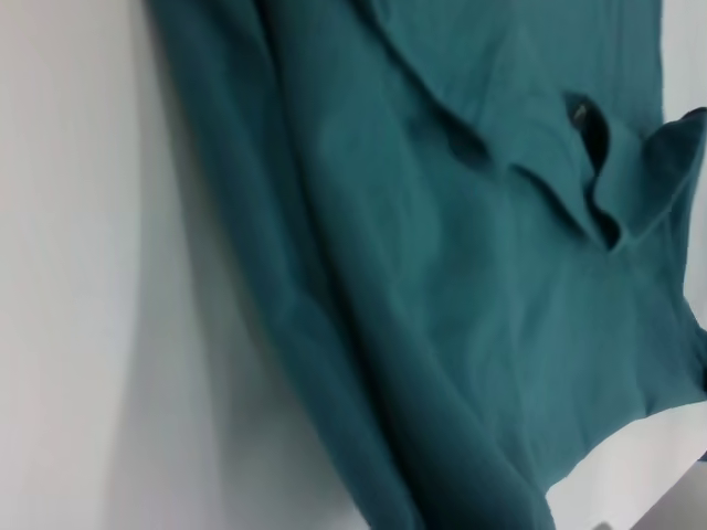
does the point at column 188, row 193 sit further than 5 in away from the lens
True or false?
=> True
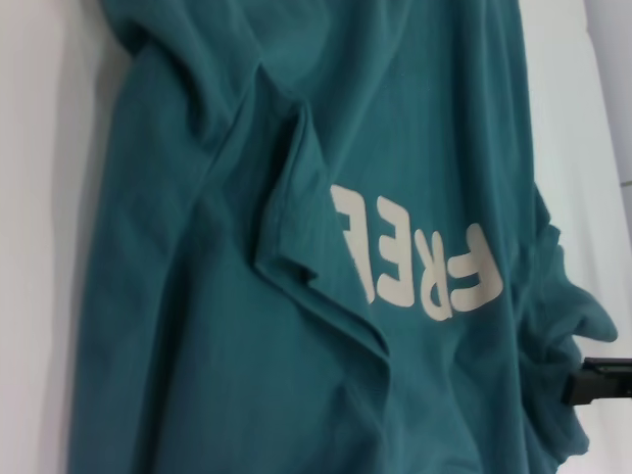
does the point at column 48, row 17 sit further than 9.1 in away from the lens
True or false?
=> False
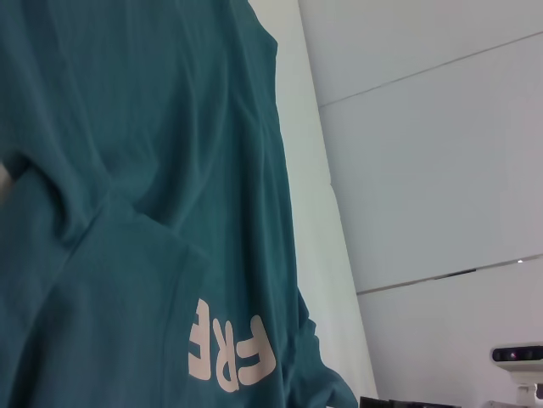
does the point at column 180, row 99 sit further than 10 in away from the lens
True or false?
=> True
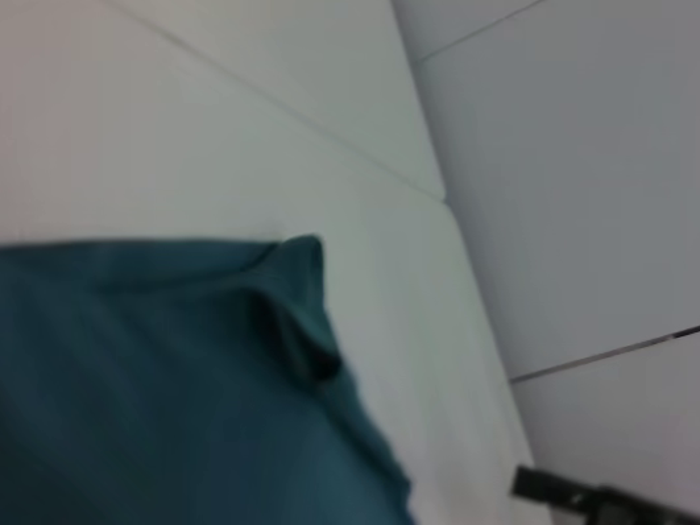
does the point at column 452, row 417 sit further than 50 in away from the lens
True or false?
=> False
